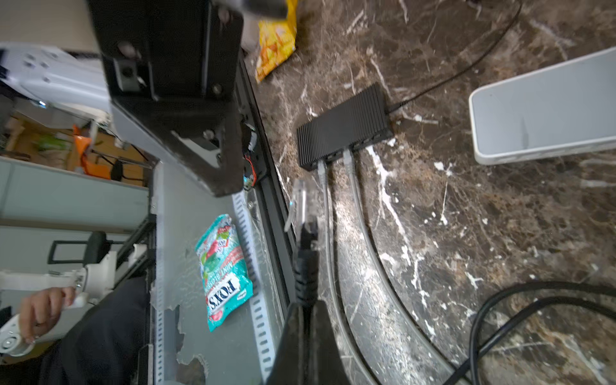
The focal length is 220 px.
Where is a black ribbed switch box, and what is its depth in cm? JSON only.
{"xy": [354, 126], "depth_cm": 28.8}
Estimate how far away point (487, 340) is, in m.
0.19
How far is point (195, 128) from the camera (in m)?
0.13
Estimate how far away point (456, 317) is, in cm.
20.6
